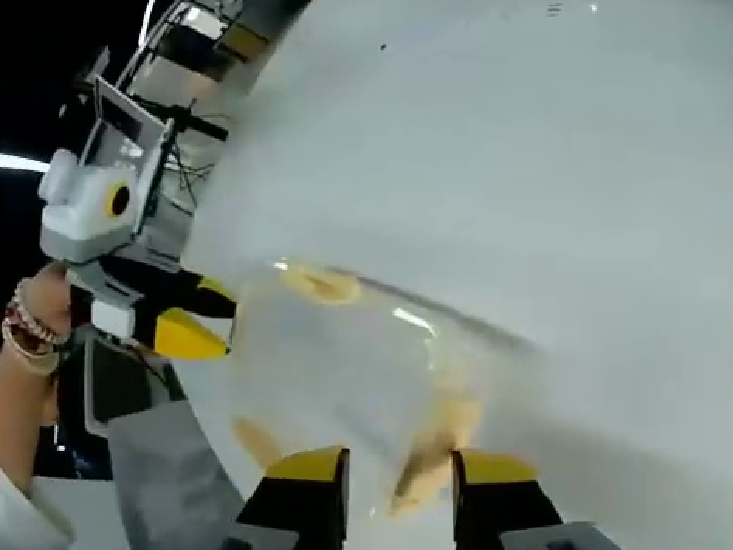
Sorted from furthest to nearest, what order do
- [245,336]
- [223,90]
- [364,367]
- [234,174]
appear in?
1. [223,90]
2. [234,174]
3. [245,336]
4. [364,367]

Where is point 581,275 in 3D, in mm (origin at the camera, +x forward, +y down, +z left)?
(149, -3, -115)

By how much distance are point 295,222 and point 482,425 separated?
27.5 cm

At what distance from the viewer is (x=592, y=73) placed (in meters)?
0.161

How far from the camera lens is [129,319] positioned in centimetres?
16.4

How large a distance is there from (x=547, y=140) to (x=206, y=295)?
0.887 ft

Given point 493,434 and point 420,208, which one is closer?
point 493,434

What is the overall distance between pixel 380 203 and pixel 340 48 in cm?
34.4

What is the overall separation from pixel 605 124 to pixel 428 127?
0.468 ft

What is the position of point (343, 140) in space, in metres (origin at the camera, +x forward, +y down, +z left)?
(0.332, -0.145, 0.027)

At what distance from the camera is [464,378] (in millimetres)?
182

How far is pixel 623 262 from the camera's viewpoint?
134 mm

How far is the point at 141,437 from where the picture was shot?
1.277 feet

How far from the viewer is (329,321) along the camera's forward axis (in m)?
0.274

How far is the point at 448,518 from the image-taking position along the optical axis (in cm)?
15.9

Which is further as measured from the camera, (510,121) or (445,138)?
(445,138)

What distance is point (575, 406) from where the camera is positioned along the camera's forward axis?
0.439ft

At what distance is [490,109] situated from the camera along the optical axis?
0.215 metres

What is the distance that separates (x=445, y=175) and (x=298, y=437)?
255mm

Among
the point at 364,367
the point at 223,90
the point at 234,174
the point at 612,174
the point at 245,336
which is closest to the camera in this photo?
the point at 612,174

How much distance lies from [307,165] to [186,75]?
18.302 ft

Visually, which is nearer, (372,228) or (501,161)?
(501,161)

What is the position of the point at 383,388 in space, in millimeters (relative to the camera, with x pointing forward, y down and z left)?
(220, 79, -11)
